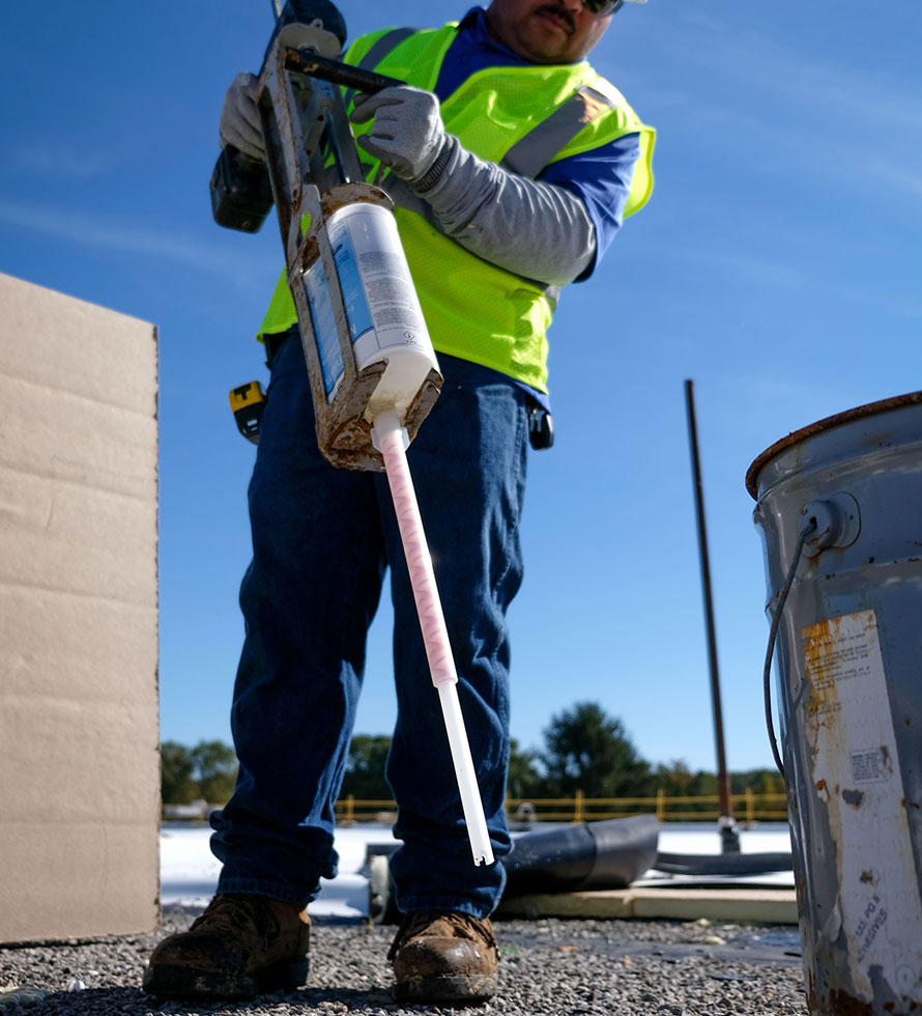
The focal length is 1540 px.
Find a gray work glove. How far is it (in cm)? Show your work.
Pixel: (402, 130)
Edges: (376, 93), (431, 168)
Span in pixels = sqrt((431 - 376)**2 + (168 - 93)**2) = 93 px
Physical span ~ 12.5 cm
Distance from the camera = focal length * physical span / span in pixels = 1540 * 12.5 / 93 = 207.0 cm
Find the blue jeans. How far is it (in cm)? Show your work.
Pixel: (332, 626)
Edges: (315, 896), (443, 357)
Span in pixels = sqrt((443 - 315)**2 + (896 - 357)**2) = 554 px
Physical span ~ 78.0 cm
Distance from the camera = focal length * physical span / span in pixels = 1540 * 78.0 / 554 = 216.8 cm
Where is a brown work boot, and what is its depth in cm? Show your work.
Pixel: (233, 951)
Edges: (144, 976), (310, 930)
Span in pixels = sqrt((310 - 144)**2 + (976 - 930)**2) = 172 px
Physical span ~ 22.2 cm
Distance from the camera = focal length * physical span / span in pixels = 1540 * 22.2 / 172 = 198.8 cm
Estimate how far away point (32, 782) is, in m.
2.649
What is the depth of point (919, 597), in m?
1.587
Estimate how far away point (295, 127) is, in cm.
216.2
